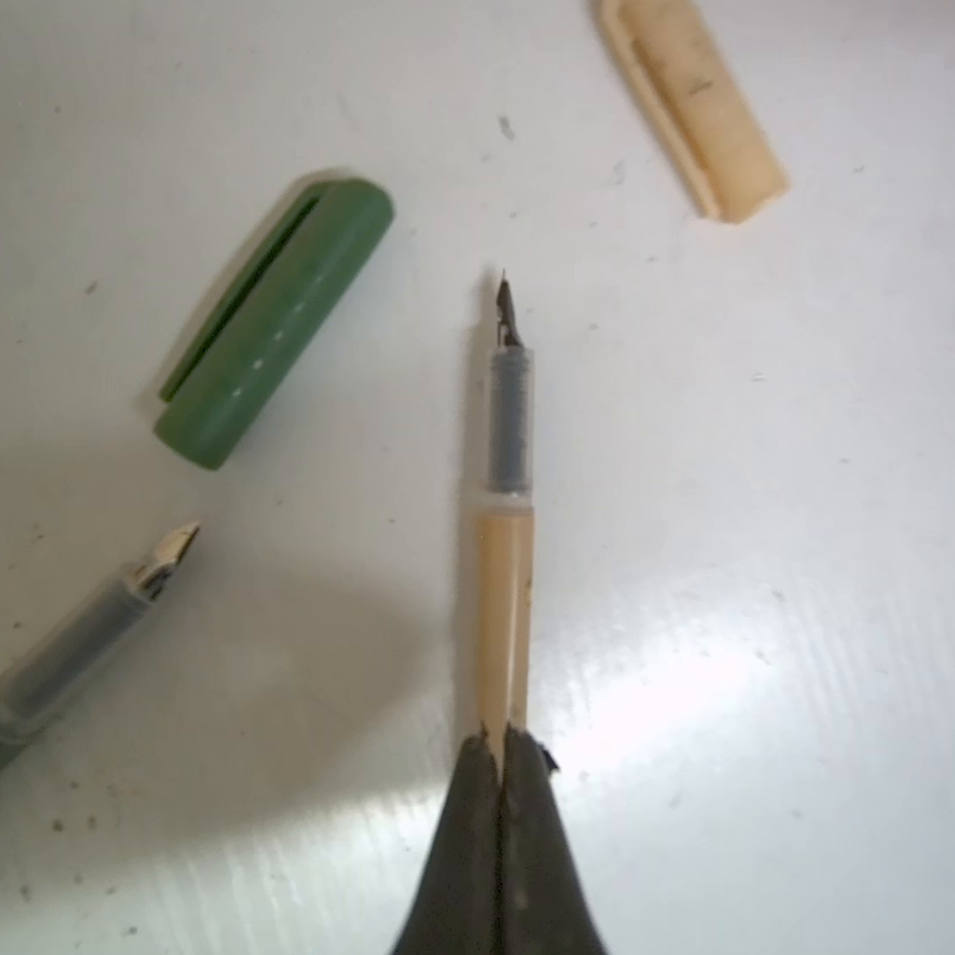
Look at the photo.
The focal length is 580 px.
For a person standing opposite the camera and facing it, which side of the green cap at 276,321 is the tan cap at 694,79 on from their point of view, left or right?
Left.

After a horizontal flip of the picture, which one should I tell a viewer is the leftmost, the tan cap at 694,79 or the green cap at 276,321?
The tan cap.

Which is safer from a crop that removes the bottom part of the photo, the green cap at 276,321 or the tan cap at 694,79?
The tan cap.

